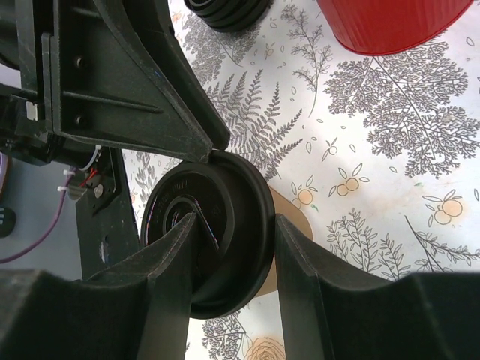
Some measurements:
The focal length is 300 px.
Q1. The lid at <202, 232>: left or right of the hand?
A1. In this image, the lid at <202, 232> sits on the gripper's left.

